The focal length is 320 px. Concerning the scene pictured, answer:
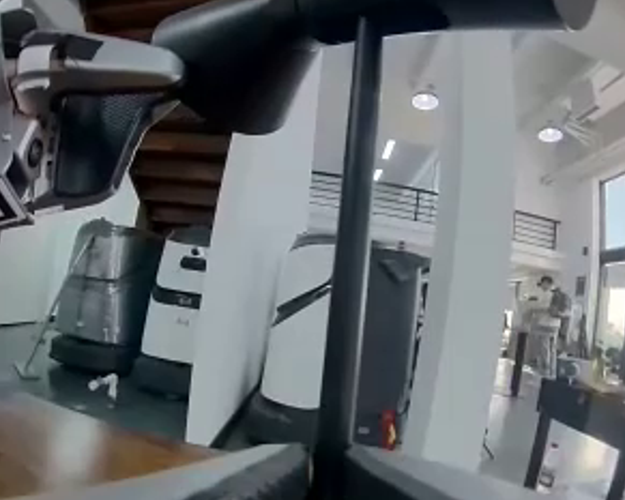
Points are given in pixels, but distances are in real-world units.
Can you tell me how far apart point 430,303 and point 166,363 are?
5.195 ft

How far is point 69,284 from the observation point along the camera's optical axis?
2.069 m

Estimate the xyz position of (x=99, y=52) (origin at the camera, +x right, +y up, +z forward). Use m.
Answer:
(-0.135, 0.129, 0.175)

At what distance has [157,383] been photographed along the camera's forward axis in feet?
5.871

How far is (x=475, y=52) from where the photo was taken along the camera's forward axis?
1089 millimetres

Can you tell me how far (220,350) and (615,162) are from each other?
840.7 centimetres

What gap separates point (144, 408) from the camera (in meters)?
1.603

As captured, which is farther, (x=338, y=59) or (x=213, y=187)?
(x=338, y=59)

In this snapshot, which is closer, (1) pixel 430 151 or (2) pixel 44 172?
(2) pixel 44 172

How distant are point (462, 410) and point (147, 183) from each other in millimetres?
3102

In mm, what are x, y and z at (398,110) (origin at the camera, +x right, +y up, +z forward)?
(1800, 3019, 6638)

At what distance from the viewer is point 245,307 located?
1.598m

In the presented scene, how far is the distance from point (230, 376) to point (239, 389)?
305mm

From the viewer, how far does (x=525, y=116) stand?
592.8 cm

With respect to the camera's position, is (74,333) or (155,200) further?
(155,200)

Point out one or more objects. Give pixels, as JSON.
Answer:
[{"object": "lamp stem", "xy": [342, 277]}]

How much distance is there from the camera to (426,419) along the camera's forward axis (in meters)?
0.912

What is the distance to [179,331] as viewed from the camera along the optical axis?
1852 millimetres
